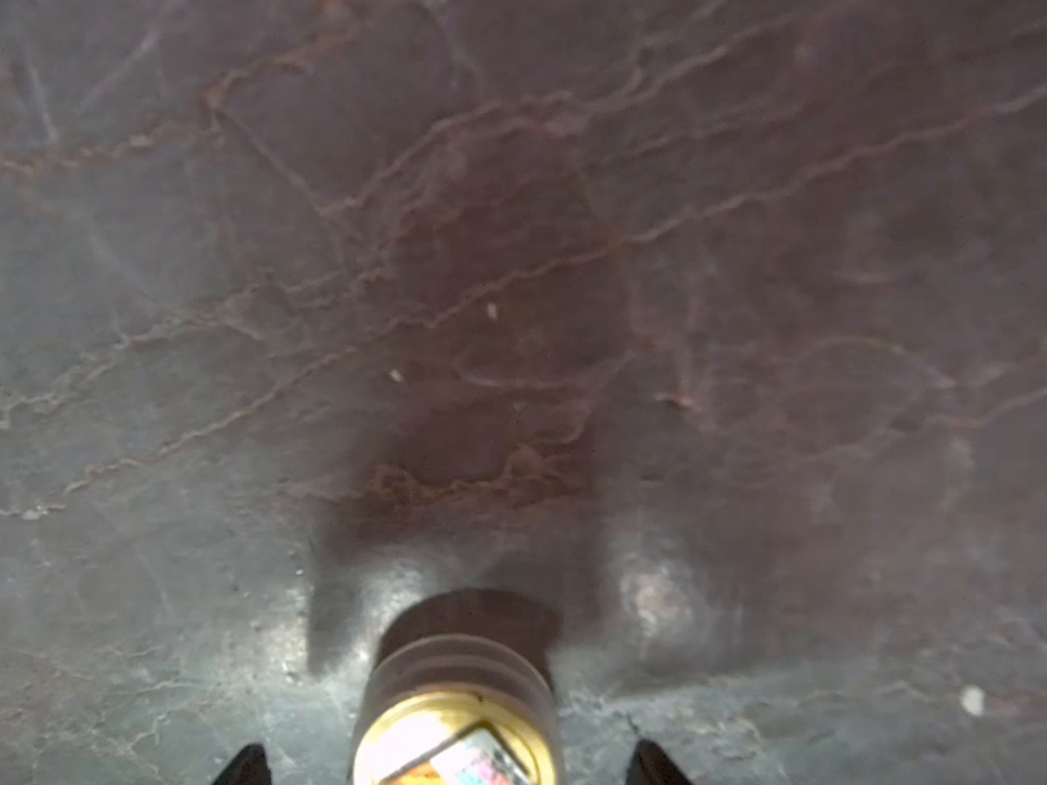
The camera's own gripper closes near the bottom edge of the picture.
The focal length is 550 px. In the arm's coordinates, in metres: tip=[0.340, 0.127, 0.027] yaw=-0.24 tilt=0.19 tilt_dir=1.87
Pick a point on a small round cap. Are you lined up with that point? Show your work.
Small round cap: at (457, 780)
Where the gripper would land: (437, 765)
Error right in the image: about 0.003 m
Error up in the image: about -0.002 m
Image right, in the arm's axes = (cos(yaw), sin(yaw)) = (cos(-0.24), sin(-0.24)) = (0.971, -0.238)
Image up, in the arm's axes = (-sin(yaw), cos(yaw)) = (0.238, 0.971)
Move = error right * image right + error up * image up = 0.003 * (0.971, -0.238) + (-0.002) * (0.238, 0.971) = (0.002, -0.003) m
New position = tip + move = (0.340, 0.127) + (0.002, -0.003) = (0.342, 0.124) m
Length of the move = sqrt(0.002^2 + (-0.003)^2) = 0.004 m
Lined up (within 0.02 m)? 0.004 < 0.02, so yes
